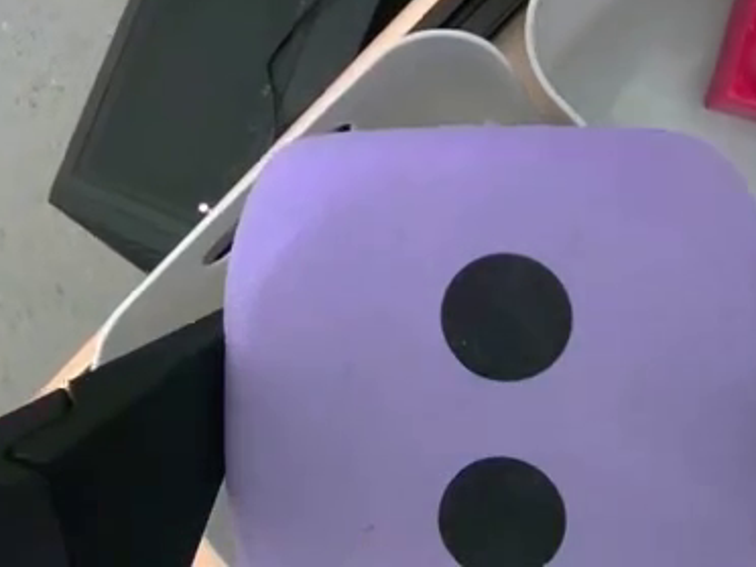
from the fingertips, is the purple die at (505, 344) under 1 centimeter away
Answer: Nope.
